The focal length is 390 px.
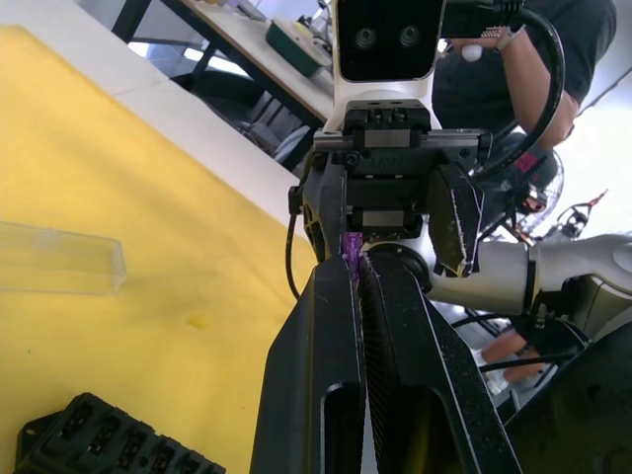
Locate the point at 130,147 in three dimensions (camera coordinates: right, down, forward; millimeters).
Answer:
(-195, -92, 407)

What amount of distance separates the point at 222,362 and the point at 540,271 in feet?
0.865

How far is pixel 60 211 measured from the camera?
28.0cm

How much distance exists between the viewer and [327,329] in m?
0.064

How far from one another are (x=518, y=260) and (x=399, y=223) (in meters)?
0.208

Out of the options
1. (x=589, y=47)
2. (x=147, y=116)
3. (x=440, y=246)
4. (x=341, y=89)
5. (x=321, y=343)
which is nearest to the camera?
(x=321, y=343)

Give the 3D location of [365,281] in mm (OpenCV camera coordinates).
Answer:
(10, 10, 80)

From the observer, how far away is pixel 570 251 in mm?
314

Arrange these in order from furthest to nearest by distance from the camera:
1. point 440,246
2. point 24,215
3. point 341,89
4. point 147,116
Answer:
point 147,116 → point 24,215 → point 341,89 → point 440,246

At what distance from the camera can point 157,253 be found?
0.320 m

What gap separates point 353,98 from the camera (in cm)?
17.3

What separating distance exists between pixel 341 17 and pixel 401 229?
9.4 cm

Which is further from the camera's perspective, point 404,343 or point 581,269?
point 581,269

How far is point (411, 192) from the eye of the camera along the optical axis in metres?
0.166

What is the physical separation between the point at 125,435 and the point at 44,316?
9.4cm

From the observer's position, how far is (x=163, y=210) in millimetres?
366

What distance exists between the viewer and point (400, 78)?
0.163m

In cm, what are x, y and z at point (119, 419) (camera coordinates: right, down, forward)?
(-8.9, 8.4, 17.5)

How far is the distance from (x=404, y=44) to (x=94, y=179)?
0.944ft

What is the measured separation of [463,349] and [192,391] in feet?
0.745

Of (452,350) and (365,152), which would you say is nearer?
(452,350)

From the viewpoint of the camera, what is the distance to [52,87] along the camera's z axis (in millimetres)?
389
